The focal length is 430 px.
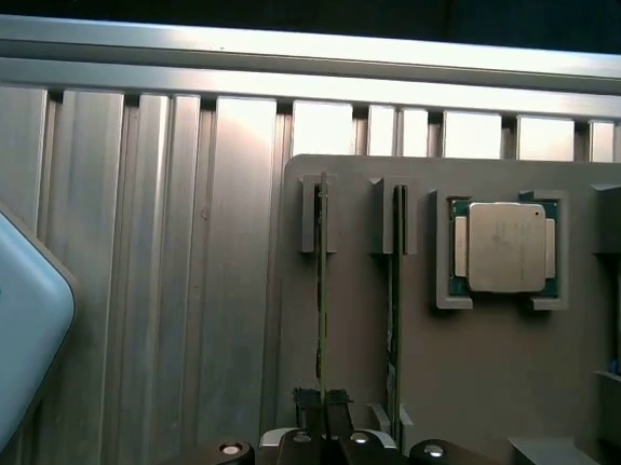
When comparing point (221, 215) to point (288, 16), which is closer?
point (221, 215)

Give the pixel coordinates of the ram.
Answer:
[322,287]

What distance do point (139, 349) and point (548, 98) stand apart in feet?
0.828

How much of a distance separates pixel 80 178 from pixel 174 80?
7.1 centimetres

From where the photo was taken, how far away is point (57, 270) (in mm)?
183

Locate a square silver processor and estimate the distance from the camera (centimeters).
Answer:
(502, 248), 20.2 centimeters

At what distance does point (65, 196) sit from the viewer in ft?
0.708

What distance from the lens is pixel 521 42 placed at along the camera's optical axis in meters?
1.152

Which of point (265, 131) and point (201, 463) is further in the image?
point (265, 131)

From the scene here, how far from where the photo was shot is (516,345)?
21.5 cm

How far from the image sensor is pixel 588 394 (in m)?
0.217

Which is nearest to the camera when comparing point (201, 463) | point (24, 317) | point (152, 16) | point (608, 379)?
point (201, 463)

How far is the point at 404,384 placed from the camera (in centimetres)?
21.1

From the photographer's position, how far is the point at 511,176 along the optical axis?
8.66 inches

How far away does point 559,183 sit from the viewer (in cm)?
22.2

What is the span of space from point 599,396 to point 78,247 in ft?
0.909

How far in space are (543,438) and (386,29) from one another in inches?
44.28

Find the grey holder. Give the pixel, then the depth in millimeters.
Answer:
(475, 363), 214 millimeters

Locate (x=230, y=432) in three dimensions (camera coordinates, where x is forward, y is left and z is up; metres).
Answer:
(0.213, 0.041, -0.101)

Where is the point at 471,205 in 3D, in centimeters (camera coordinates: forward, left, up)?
(20.3, -7.6, 1.3)
